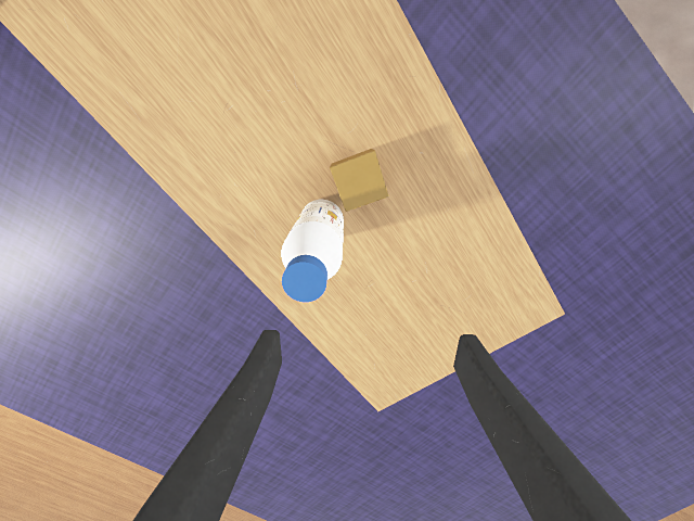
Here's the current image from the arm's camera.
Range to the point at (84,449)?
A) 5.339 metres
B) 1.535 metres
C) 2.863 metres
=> B
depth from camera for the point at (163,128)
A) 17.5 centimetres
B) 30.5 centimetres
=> B
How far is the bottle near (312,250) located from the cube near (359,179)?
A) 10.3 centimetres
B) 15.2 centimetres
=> A
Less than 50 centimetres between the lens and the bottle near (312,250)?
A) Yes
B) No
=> A
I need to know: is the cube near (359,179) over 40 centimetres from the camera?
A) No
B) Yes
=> A
